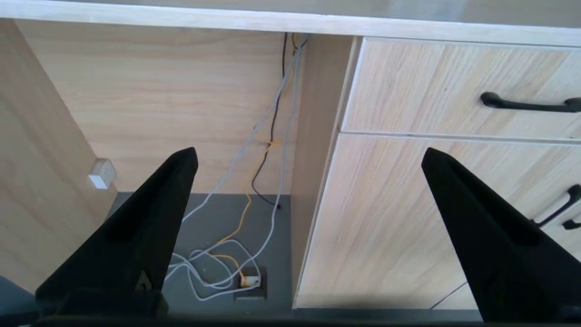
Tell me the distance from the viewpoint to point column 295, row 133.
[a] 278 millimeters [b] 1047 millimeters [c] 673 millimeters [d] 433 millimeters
b
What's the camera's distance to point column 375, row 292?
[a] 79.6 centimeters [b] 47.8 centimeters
a
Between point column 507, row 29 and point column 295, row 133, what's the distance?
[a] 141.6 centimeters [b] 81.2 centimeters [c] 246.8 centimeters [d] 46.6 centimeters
b
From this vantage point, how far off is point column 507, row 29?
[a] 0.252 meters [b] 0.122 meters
a
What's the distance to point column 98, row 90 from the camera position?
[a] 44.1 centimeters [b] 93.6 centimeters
b
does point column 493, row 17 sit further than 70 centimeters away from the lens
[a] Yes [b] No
b
